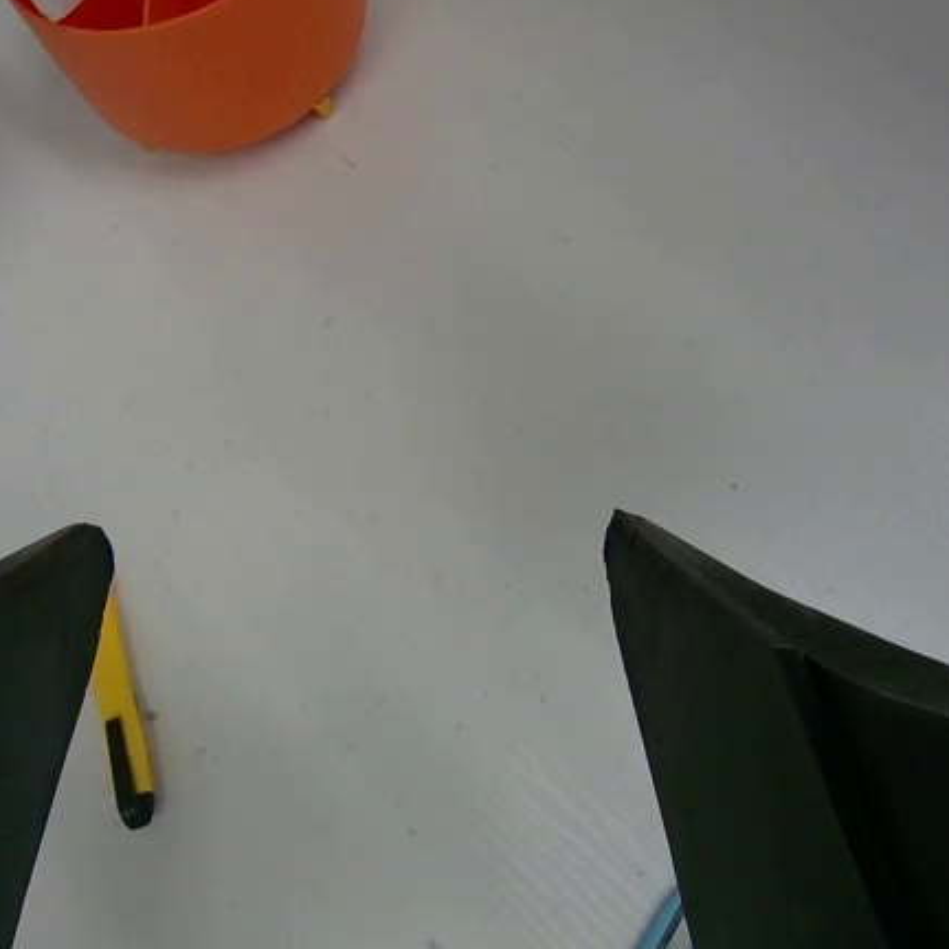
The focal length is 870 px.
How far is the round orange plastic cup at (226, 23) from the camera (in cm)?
35.5
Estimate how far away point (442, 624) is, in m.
0.318
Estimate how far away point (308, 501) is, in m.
0.345
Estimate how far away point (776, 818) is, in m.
0.086
